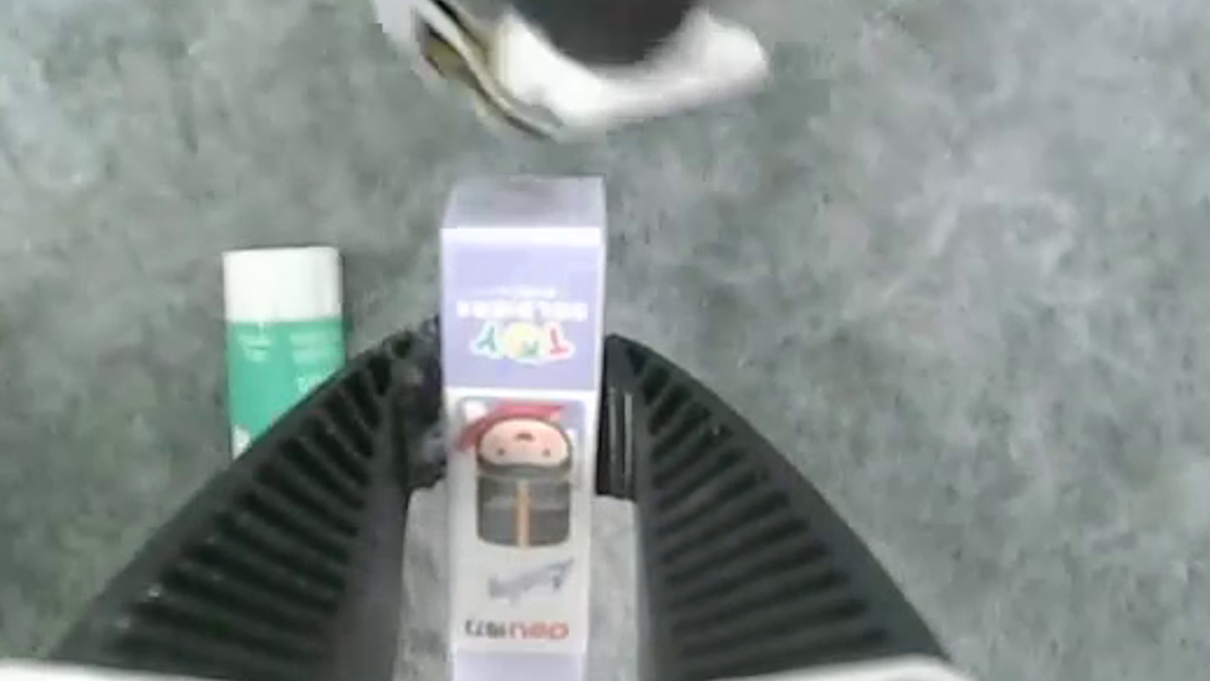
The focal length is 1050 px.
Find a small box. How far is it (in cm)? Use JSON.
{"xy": [518, 239], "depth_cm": 11.5}
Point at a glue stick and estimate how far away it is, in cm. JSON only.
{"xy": [285, 325], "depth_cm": 17.8}
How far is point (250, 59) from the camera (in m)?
0.201
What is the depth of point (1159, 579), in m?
0.203
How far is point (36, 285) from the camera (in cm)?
19.5
